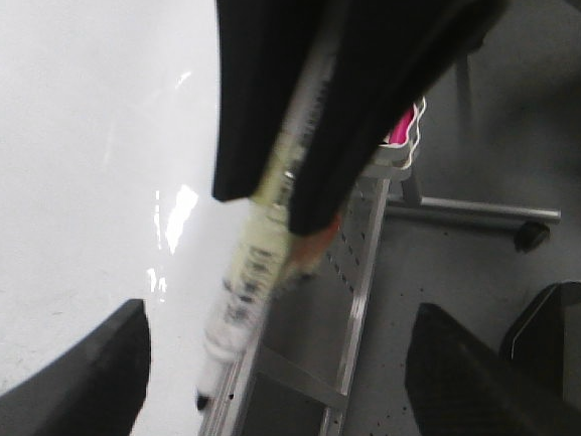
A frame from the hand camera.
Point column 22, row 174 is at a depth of 0.245 metres.
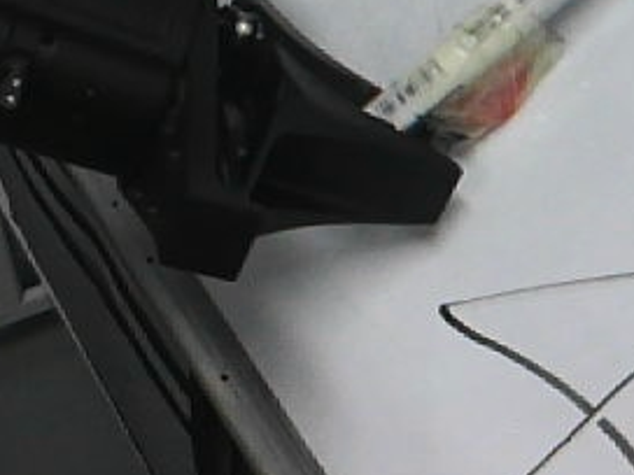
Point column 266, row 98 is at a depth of 0.312 metres.
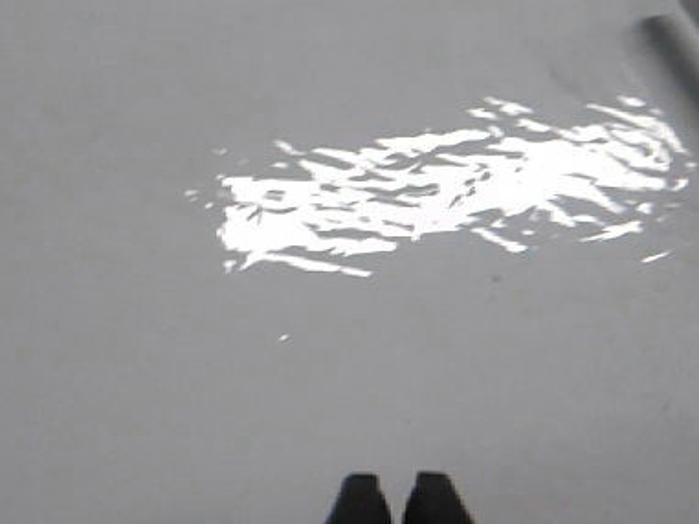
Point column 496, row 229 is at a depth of 0.236 metres.
